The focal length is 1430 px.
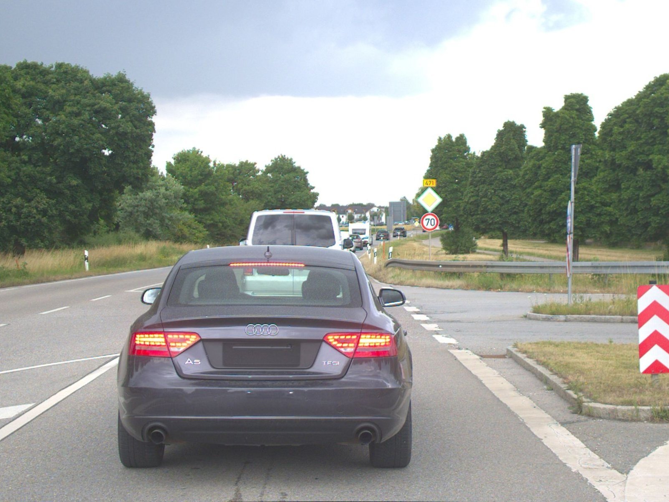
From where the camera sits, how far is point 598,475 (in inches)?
353

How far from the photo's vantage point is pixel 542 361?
15.8m

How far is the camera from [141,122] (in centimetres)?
7143

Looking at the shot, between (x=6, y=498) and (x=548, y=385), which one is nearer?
(x=6, y=498)

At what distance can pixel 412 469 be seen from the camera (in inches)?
341

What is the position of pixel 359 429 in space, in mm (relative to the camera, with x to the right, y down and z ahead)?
(142, 998, 8044)

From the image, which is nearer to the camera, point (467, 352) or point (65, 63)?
point (467, 352)

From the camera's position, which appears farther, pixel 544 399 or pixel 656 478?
pixel 544 399

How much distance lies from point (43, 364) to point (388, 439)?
9.03 m

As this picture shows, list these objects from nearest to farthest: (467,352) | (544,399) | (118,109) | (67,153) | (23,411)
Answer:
1. (23,411)
2. (544,399)
3. (467,352)
4. (118,109)
5. (67,153)

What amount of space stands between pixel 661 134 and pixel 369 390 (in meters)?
59.3

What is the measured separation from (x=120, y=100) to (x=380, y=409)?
64.4 metres

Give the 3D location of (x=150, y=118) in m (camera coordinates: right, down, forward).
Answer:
(-9.33, -6.68, 72.63)

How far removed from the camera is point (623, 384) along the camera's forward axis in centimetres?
1278

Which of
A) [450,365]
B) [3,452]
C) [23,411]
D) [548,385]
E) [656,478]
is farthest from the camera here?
[450,365]

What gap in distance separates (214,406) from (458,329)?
1525cm

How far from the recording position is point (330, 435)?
8.01 meters

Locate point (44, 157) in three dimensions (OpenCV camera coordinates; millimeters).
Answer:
(-14220, -4528, 70062)

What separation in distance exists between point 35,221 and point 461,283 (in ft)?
109

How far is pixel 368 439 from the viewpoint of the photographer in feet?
26.5

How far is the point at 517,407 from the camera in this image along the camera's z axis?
40.5 feet

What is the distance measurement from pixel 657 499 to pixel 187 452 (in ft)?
8.83

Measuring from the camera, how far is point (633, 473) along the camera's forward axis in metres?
9.04
